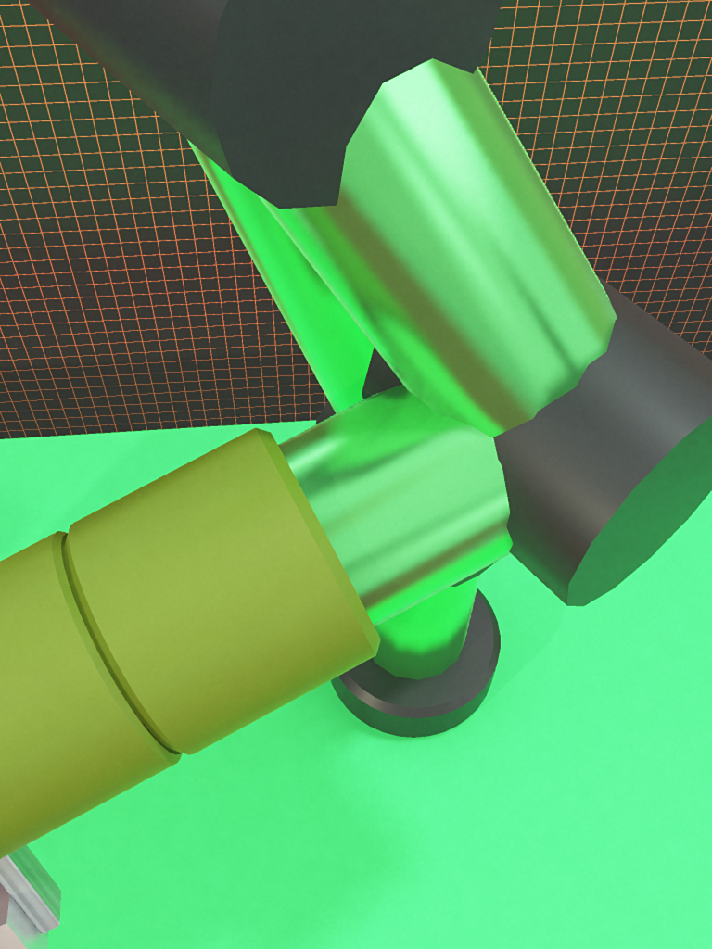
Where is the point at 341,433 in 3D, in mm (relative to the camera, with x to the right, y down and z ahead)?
(-4, -10, 268)

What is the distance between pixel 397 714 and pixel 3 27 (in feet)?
1.461

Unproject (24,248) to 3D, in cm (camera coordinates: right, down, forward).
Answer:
(-23.3, -15.9, 74.9)

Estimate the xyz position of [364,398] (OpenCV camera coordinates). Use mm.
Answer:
(2, -21, 291)

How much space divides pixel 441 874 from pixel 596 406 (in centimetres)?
35.5

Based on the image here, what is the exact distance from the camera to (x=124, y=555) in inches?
9.95

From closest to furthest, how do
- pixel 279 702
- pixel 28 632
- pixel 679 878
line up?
1. pixel 28 632
2. pixel 279 702
3. pixel 679 878

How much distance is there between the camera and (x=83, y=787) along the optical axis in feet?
0.840

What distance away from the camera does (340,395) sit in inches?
13.18

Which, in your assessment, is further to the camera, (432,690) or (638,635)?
(638,635)

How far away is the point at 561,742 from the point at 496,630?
6.9cm

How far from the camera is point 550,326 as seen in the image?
24.2cm

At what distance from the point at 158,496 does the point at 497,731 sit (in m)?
0.360

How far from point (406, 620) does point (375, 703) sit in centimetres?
6.9

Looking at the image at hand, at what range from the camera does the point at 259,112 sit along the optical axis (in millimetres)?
185

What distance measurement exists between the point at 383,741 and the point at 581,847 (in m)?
0.114

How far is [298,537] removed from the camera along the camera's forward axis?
249mm

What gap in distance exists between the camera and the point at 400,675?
55.1 centimetres

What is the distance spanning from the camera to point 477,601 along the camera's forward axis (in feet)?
1.898

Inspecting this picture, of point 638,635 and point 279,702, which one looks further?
point 638,635

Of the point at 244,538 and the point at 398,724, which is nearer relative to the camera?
the point at 244,538

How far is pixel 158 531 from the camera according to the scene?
254 millimetres

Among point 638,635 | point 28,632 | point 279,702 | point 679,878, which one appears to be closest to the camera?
point 28,632
